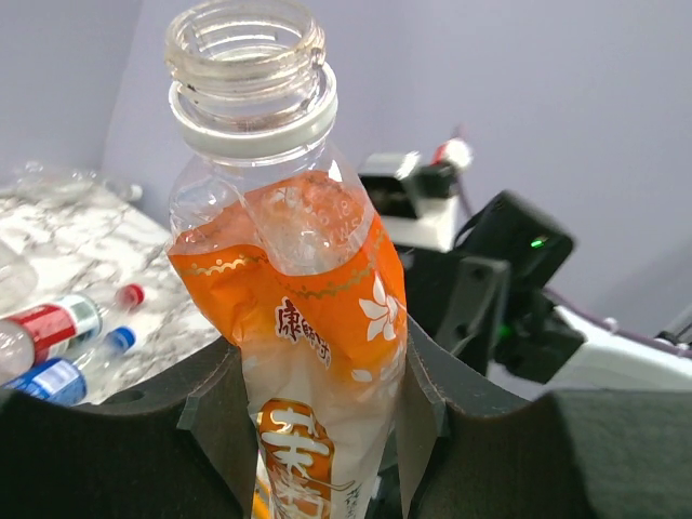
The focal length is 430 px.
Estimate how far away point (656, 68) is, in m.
0.550
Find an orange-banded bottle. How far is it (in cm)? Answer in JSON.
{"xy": [282, 253], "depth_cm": 8.8}
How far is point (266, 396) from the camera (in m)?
0.106
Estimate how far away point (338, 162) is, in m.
0.094
